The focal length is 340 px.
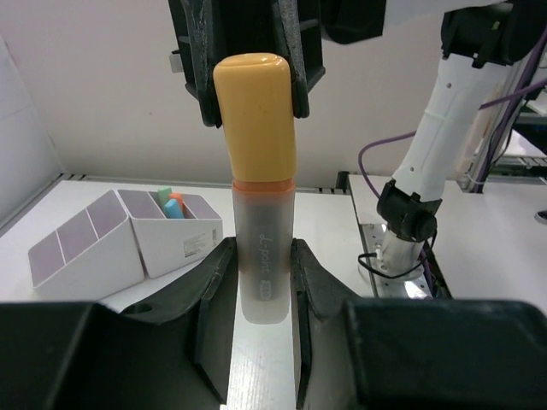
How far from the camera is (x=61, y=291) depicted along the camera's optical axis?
18.65 inches

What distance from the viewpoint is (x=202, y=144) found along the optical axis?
82.0 cm

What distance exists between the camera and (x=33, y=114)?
2.530 feet

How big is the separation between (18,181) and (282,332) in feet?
2.256

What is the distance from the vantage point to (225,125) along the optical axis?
0.108 meters

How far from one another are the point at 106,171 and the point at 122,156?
70 mm

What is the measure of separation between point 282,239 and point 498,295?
22.58 inches

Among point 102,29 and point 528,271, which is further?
point 102,29

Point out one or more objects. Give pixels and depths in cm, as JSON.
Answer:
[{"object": "white organiser", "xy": [129, 243], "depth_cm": 49.7}, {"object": "highlighter", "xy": [257, 154], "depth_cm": 11.0}]

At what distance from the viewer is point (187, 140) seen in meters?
0.815

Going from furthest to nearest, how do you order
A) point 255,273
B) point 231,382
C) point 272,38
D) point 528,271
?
point 528,271, point 231,382, point 255,273, point 272,38

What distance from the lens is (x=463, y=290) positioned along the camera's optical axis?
1.826 ft

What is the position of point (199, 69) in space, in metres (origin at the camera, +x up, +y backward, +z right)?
(0.045, -0.108, -0.025)

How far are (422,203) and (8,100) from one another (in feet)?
2.781

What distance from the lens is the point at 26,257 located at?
1.930 ft

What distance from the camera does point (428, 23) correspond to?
2.108 ft

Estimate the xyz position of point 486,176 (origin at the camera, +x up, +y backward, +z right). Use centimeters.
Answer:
(7.7, -77.4, 49.4)

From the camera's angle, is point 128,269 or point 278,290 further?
point 128,269
